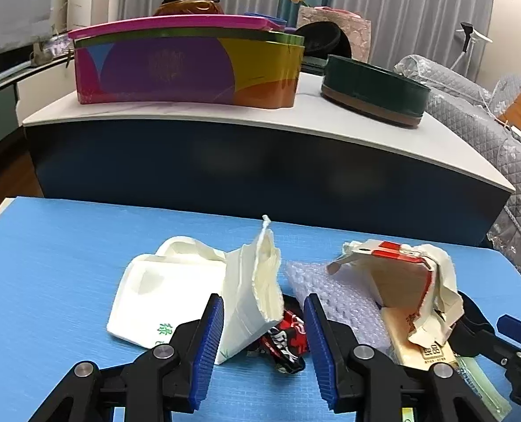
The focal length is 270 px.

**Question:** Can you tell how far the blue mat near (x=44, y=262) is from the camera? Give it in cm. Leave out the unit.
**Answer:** 19

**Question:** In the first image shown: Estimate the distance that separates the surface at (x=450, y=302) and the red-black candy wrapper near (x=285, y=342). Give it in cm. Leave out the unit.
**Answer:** 13

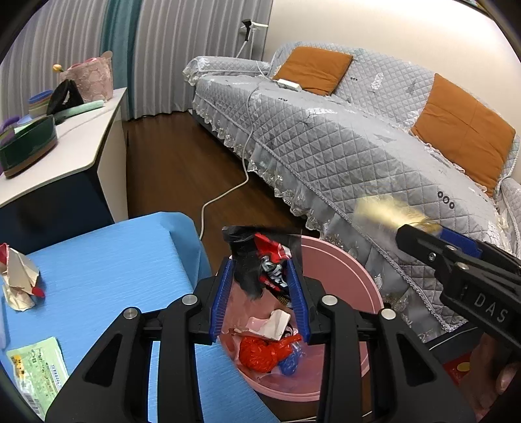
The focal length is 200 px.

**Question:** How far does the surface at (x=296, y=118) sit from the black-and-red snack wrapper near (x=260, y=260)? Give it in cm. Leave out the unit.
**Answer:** 57

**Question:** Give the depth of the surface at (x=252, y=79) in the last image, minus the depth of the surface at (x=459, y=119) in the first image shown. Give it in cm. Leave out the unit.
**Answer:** 28

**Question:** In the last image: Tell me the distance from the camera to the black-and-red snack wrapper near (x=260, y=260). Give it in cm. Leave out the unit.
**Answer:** 12

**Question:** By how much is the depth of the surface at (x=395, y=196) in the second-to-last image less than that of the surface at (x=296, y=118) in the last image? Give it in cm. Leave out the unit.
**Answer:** 33

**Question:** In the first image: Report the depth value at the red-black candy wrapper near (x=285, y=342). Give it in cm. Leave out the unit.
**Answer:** 15

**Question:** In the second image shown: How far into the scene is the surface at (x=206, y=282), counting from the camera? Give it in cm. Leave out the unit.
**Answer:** 9

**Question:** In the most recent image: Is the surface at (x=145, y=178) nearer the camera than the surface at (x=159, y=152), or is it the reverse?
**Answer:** surface at (x=145, y=178)

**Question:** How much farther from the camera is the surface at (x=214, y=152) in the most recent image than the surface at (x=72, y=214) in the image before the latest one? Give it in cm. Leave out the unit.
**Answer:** 92

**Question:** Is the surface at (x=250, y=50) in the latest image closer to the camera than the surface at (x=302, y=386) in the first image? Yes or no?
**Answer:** No.

